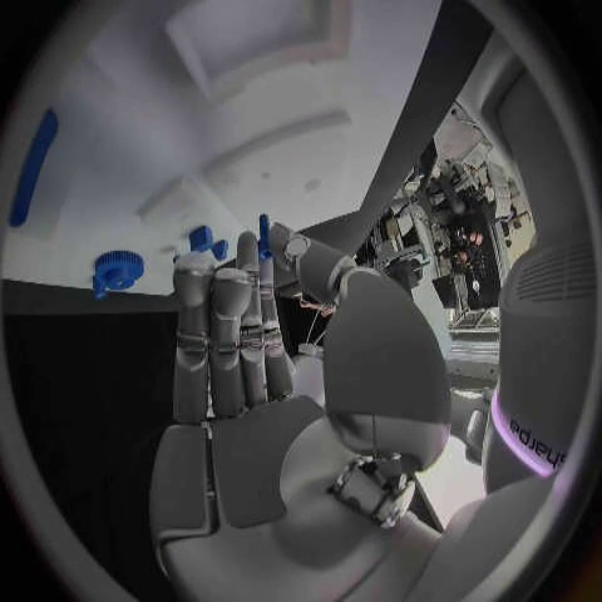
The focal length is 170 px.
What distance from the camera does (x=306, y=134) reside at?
97mm

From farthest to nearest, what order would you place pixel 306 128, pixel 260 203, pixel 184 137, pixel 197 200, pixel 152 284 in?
pixel 152 284 > pixel 260 203 > pixel 197 200 > pixel 306 128 > pixel 184 137

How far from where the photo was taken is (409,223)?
2251mm

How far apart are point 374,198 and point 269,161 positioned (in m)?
0.184

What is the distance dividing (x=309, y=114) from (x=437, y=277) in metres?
3.296

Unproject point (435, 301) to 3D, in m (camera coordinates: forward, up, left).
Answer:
(2.346, -0.020, -2.424)

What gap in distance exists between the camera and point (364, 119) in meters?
0.094

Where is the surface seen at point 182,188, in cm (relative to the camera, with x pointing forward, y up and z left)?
(10.1, 6.8, 8.7)

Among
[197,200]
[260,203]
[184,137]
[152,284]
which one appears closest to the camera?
[184,137]

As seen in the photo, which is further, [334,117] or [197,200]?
[197,200]

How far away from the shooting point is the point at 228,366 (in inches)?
3.19

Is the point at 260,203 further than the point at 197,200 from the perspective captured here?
Yes

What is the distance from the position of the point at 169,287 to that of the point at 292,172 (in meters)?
0.268

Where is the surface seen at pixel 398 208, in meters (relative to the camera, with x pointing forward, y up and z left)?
(1.111, 0.575, -0.800)

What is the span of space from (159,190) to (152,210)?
2.1 cm

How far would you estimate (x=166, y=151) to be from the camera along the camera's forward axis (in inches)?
2.75

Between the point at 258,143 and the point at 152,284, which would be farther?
the point at 152,284

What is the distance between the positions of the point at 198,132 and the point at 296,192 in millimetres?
104

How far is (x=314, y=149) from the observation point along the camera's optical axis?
112mm

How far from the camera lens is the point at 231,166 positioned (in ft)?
0.338

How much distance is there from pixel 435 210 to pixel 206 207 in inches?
97.32

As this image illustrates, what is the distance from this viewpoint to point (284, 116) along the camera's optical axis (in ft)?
0.266

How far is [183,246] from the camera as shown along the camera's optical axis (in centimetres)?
16.7
